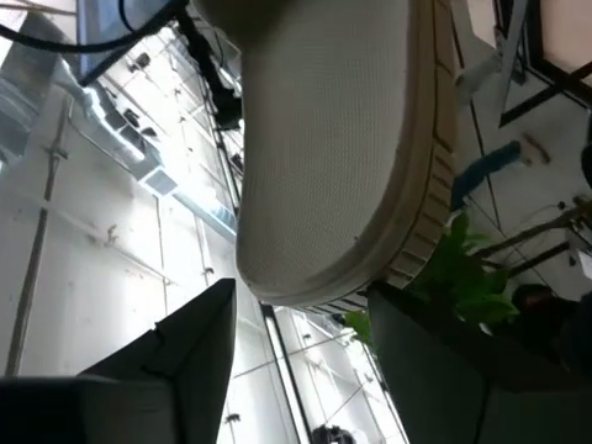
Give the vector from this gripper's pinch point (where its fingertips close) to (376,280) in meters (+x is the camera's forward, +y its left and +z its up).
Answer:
(0.003, -0.020, 0.004)

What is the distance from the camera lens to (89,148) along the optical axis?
11.439 feet

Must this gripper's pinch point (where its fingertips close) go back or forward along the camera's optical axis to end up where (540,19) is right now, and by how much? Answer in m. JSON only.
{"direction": "forward", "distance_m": 0.446}

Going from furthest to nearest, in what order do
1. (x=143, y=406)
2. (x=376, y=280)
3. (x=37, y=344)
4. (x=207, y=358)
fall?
(x=37, y=344) → (x=376, y=280) → (x=207, y=358) → (x=143, y=406)

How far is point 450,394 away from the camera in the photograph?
7.0 centimetres

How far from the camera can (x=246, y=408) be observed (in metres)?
3.335

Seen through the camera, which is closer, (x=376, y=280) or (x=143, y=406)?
(x=143, y=406)

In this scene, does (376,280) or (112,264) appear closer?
(376,280)

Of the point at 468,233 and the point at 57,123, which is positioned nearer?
the point at 468,233

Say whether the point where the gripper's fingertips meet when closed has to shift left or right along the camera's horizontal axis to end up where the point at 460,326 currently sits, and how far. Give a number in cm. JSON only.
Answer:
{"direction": "right", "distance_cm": 2.9}

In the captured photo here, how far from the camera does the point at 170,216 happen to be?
3.977 m

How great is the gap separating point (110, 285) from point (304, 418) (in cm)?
170.3

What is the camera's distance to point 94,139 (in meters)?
3.521

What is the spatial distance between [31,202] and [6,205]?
0.198m

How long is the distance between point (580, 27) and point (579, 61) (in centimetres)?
5.0

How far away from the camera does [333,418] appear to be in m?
4.187

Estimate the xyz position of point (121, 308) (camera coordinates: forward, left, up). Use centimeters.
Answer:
(287.5, 130.2, -64.7)

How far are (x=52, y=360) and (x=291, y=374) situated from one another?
1.582 m

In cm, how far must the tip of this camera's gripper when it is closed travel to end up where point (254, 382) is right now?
375.9

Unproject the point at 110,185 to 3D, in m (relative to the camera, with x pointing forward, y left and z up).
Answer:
(3.484, 1.675, 0.328)

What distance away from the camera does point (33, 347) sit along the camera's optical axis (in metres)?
2.143

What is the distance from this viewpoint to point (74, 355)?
234.1 centimetres

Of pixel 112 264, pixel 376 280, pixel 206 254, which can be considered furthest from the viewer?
pixel 206 254

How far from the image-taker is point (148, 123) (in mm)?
3809

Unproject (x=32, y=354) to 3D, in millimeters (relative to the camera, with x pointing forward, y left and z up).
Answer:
(2115, 1478, -744)

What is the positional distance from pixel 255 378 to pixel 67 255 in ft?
6.347

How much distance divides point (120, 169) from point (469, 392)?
407.0cm
